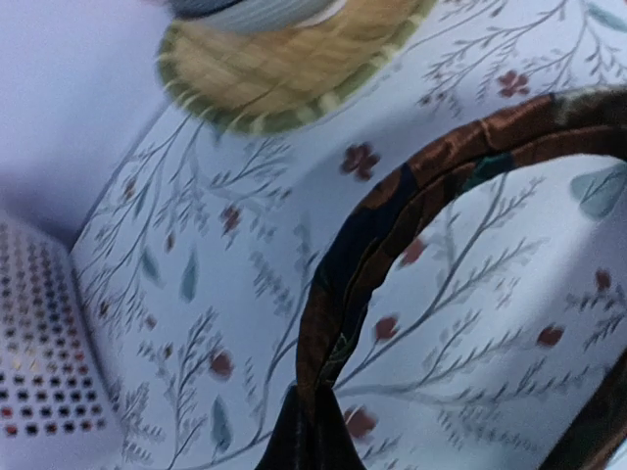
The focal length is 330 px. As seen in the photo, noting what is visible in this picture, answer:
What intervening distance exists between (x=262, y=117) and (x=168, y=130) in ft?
0.395

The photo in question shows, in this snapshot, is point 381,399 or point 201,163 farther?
point 201,163

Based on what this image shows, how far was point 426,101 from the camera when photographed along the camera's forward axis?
0.415ft

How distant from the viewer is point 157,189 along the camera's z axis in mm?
202

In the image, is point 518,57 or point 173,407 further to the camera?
point 173,407

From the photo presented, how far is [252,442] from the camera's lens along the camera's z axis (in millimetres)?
137

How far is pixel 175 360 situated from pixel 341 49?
0.599 feet

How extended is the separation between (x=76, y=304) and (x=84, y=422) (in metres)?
0.104

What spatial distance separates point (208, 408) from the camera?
15.3 cm

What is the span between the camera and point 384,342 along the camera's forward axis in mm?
119

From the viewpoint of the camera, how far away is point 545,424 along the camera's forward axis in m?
0.084

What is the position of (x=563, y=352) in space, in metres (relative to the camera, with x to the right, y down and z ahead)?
(0.087, 0.042, 0.087)

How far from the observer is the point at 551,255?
9.5 centimetres

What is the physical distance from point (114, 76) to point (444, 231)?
0.805 feet

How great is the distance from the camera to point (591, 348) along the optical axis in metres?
0.082

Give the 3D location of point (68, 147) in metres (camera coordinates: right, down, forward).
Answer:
(-0.202, -0.069, 0.223)

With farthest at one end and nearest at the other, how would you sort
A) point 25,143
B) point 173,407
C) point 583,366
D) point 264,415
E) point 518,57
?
point 25,143, point 173,407, point 264,415, point 518,57, point 583,366
